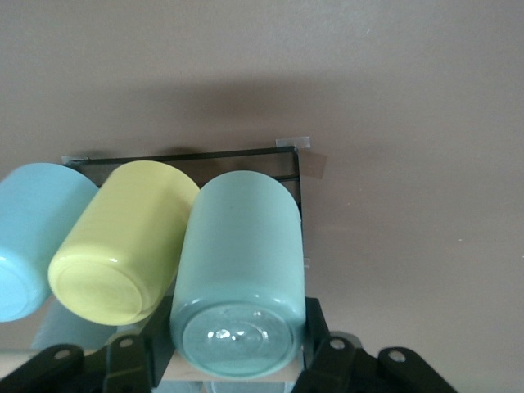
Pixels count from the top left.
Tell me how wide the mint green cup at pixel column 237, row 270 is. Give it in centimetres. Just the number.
5.8

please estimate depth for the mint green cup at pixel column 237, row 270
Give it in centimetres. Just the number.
12.8

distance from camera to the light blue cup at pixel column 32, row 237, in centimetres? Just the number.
17.2

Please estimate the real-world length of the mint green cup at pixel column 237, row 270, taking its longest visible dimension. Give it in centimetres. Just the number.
10.5

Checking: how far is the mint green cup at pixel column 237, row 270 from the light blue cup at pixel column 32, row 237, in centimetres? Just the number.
12.5

